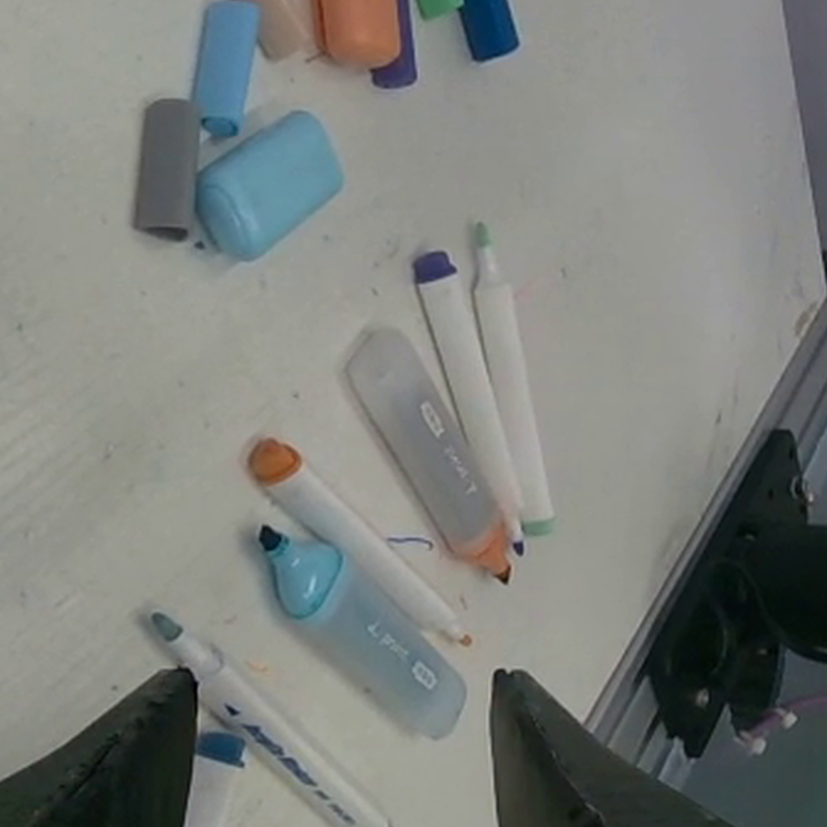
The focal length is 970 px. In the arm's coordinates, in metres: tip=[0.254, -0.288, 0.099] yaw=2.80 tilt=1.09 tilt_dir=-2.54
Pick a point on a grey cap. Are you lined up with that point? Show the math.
Grey cap: at (169, 154)
Spot straight below the gripper: (38, 618)
Offset right in the picture ~ 0.028 m
Offset up in the picture ~ 0.106 m
Picture right, in the arm's axes = (cos(yaw), sin(yaw)) = (cos(2.80), sin(2.80)) = (-0.942, 0.335)
Picture up, in the arm's axes = (-sin(yaw), cos(yaw)) = (-0.335, -0.942)
Move = offset right * picture right + offset up * picture up = 0.028 * (-0.942, 0.335) + 0.106 * (-0.335, -0.942) = (-0.062, -0.090) m
Goal = tip + move = (0.254, -0.288) + (-0.062, -0.090) = (0.192, -0.378) m
Length of the move = sqrt((-0.062)**2 + (-0.090)**2) = 0.109 m
Lined up (within 0.02 m)? 0.109 >= 0.02, so no
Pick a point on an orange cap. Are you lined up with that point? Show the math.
Orange cap: at (272, 460)
Spot straight below the gripper: (38, 618)
Offset right in the picture ~ 0.063 m
Offset up in the picture ~ 0.035 m
Picture right, in the arm's axes = (cos(yaw), sin(yaw)) = (cos(2.80), sin(2.80)) = (-0.942, 0.335)
Picture up, in the arm's axes = (-sin(yaw), cos(yaw)) = (-0.335, -0.942)
Move = offset right * picture right + offset up * picture up = 0.063 * (-0.942, 0.335) + 0.035 * (-0.335, -0.942) = (-0.071, -0.012) m
Goal = tip + move = (0.254, -0.288) + (-0.071, -0.012) = (0.183, -0.300) m
Length of the move = sqrt((-0.071)**2 + (-0.012)**2) = 0.072 m
Lined up (within 0.02 m)? 0.072 >= 0.02, so no
